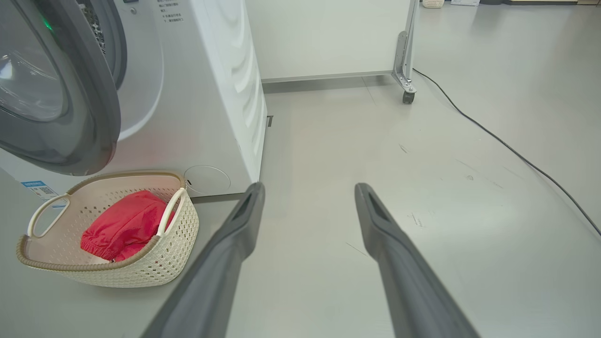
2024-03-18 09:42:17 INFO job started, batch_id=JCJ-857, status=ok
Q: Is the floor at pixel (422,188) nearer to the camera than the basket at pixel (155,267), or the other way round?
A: That's the basket.
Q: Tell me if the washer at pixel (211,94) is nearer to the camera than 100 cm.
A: yes
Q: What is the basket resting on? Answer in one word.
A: Floor
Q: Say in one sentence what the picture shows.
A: A gripper's two gray fingers point across a smooth floor, with a basket of red cloth and an open white washing machine to the left.
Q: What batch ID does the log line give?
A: The batch ID is JCJ-857.
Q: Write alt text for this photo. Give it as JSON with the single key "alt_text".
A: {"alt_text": "A laundry basket holding red fabric beside a white front-loading washing machine with its door open, seen between two gray gripper fingers."}
